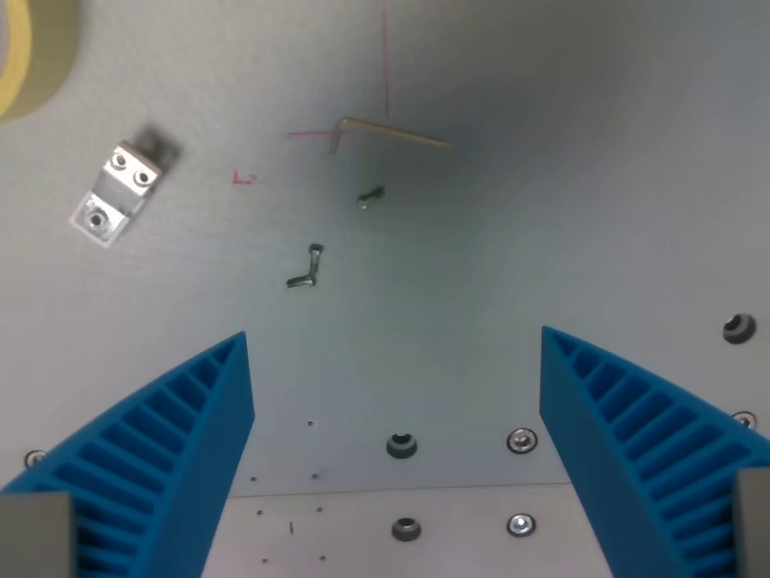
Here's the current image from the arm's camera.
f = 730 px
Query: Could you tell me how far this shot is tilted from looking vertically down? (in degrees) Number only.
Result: 22
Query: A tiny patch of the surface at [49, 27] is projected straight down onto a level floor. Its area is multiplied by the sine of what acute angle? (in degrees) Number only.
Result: 0
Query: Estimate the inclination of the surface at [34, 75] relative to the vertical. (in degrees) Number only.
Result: 1
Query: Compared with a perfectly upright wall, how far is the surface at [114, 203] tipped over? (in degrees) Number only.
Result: 77
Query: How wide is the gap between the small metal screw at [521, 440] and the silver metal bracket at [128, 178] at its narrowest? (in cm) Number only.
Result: 23.7
